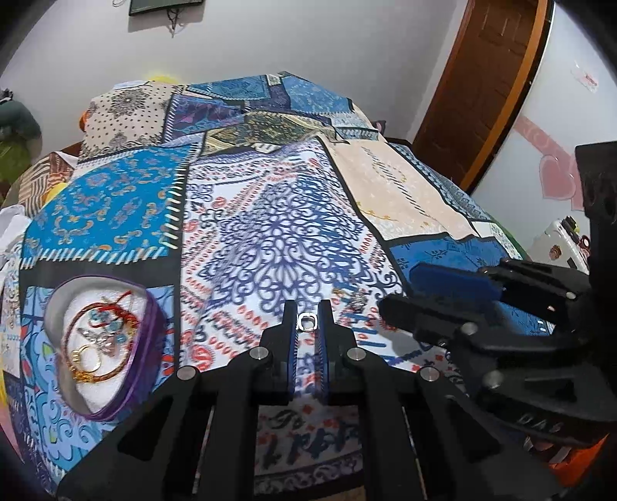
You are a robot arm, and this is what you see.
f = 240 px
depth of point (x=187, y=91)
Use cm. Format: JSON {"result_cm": 46.2}
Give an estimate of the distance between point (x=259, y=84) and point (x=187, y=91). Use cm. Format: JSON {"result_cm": 24.5}
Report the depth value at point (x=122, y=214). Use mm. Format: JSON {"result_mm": 183}
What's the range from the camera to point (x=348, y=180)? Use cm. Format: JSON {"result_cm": 23.1}
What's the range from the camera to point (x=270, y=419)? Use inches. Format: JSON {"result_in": 3.2}
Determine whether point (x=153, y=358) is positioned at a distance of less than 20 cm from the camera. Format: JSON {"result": true}
